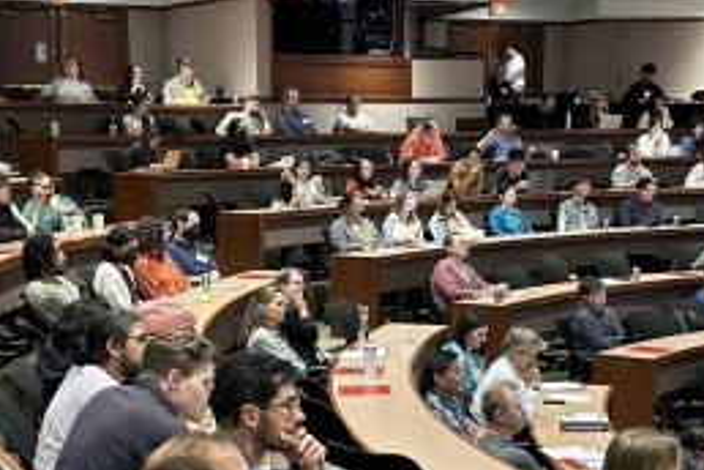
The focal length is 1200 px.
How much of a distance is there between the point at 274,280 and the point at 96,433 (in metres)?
5.03

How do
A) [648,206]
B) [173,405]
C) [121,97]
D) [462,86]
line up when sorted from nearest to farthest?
[173,405], [648,206], [121,97], [462,86]

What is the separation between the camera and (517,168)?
13.0 metres

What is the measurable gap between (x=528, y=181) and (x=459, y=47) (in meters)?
8.20

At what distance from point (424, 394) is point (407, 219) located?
419 cm

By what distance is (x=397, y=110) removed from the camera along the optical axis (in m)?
18.8

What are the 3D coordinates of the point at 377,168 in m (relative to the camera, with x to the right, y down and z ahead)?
(0.29, -0.74, 13.54)

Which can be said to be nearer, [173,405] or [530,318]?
[173,405]

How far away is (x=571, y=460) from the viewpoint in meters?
6.19

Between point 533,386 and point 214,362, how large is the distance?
365cm

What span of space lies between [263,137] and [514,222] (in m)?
3.37

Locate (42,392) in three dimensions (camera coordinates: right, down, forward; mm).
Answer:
(-1365, 691, 5213)

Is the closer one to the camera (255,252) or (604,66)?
(255,252)

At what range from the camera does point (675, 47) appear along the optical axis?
21639 millimetres

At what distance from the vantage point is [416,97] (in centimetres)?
1937

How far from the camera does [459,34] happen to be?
21561mm

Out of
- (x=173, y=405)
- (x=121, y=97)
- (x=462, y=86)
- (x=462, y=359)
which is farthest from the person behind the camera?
(x=462, y=86)

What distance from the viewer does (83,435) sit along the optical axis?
3535 mm

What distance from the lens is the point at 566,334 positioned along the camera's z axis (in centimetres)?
961

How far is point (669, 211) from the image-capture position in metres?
13.4

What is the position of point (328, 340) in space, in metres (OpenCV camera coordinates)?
(-0.20, 0.89, 10.12)

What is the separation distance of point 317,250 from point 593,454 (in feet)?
18.5

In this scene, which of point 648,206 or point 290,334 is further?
point 648,206
